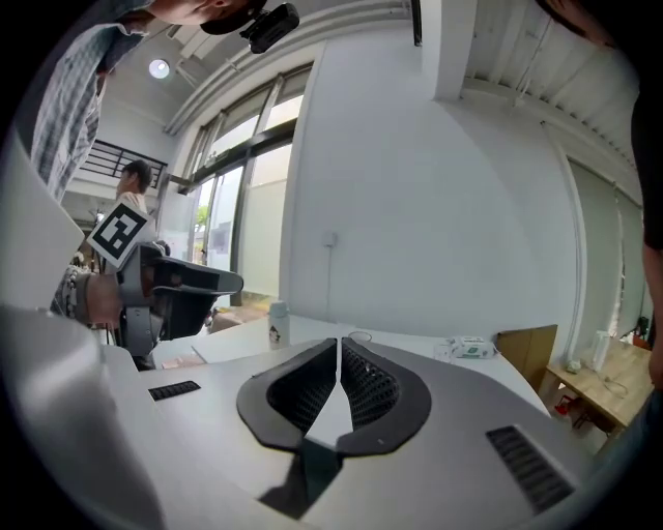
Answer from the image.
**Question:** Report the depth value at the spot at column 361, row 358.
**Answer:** approximately 8.2 centimetres

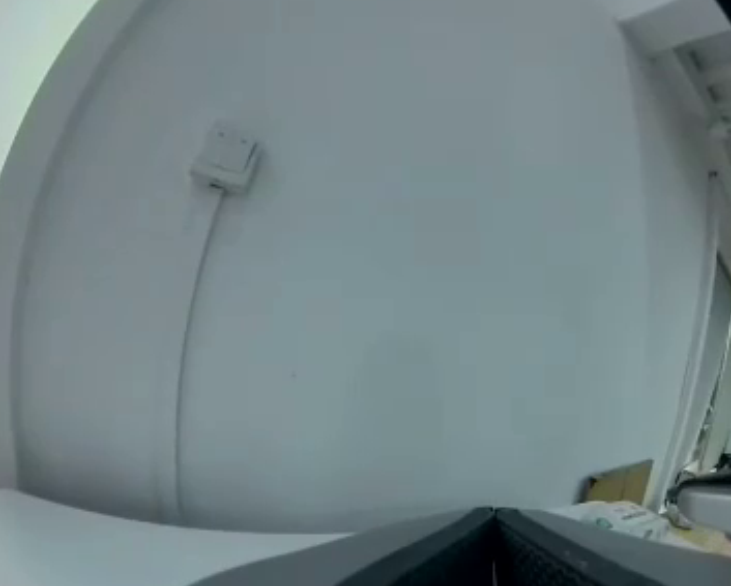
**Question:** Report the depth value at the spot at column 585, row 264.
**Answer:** approximately 69.9 centimetres

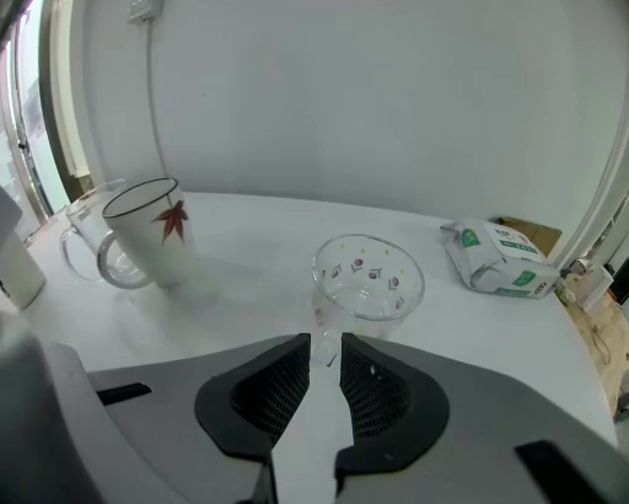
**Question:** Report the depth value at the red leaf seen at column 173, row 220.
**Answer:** approximately 14.1 centimetres

